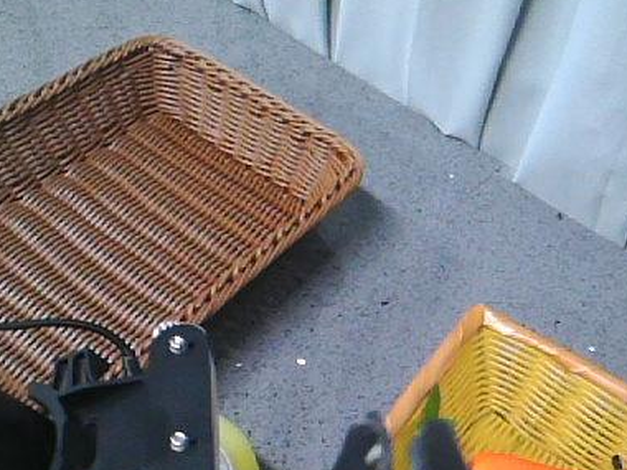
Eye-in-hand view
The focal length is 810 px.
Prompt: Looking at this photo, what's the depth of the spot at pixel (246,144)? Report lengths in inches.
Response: about 27 in

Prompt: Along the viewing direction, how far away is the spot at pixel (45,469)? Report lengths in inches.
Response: about 12 in

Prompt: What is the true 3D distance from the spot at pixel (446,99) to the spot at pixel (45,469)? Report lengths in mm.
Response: about 503 mm

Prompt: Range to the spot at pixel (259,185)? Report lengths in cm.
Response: about 66 cm

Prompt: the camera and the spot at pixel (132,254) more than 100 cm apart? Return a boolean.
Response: false

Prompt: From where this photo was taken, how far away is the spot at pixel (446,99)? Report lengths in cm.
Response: about 72 cm

